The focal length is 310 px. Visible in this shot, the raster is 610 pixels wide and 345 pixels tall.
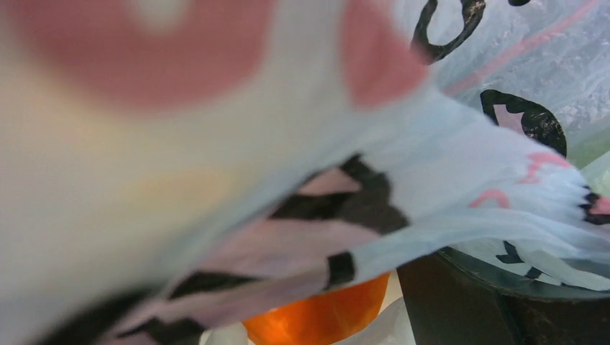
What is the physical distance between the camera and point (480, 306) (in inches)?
2.44

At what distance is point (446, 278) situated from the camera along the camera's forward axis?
0.08 m

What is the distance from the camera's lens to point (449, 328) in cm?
7.5

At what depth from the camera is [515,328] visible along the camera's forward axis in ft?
0.17

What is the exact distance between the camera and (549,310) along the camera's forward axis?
4.5 cm

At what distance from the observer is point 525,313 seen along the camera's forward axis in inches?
1.96

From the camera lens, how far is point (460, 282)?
78mm

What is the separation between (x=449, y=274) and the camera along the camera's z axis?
8.3 centimetres

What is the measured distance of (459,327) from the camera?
0.232 feet
